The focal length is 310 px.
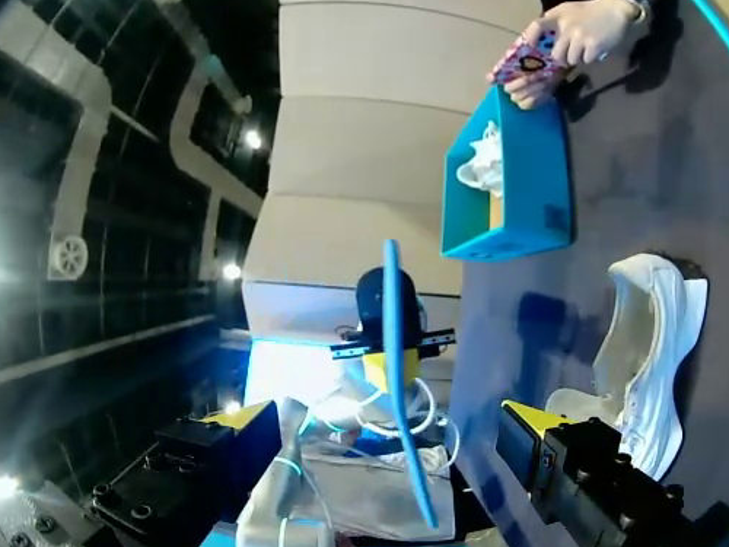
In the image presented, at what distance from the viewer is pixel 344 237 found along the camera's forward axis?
6.831 ft

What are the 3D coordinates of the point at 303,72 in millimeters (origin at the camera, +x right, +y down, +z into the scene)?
(-488, -1536, 1950)

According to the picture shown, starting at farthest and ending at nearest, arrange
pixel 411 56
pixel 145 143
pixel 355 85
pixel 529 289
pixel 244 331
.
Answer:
pixel 244 331 → pixel 145 143 → pixel 355 85 → pixel 411 56 → pixel 529 289

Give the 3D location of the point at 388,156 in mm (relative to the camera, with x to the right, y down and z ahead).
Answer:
(167, -872, 2173)

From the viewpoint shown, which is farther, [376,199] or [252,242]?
[376,199]

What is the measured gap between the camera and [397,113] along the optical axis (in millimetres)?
2124

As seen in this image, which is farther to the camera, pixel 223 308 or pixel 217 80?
pixel 223 308

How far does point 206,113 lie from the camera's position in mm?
4217

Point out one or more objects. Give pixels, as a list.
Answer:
- insole [406,390]

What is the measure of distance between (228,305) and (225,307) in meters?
0.073

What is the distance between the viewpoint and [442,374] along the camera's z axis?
2.115 m

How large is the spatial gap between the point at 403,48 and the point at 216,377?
19.567ft

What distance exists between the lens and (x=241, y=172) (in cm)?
535.8

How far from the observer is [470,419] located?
2.616ft

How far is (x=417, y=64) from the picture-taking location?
1.836 m

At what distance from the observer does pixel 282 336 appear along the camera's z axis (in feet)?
7.043

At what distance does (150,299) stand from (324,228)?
12.047ft

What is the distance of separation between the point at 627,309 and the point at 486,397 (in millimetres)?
562
